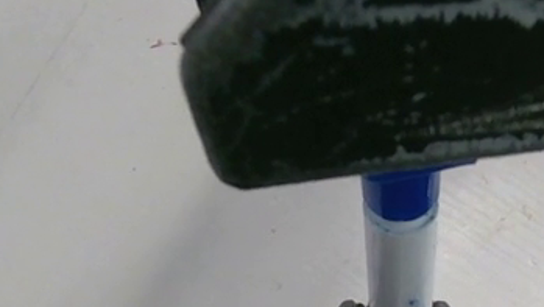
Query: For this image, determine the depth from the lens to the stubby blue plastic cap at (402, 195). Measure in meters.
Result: 0.077 m.
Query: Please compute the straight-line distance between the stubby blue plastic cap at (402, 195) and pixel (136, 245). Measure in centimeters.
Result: 25.7 cm.
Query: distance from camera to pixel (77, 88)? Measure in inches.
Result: 12.9 in.
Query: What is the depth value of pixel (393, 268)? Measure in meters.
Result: 0.089 m.
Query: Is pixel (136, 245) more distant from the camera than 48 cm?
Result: Nope.
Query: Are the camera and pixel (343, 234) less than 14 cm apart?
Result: Nope.
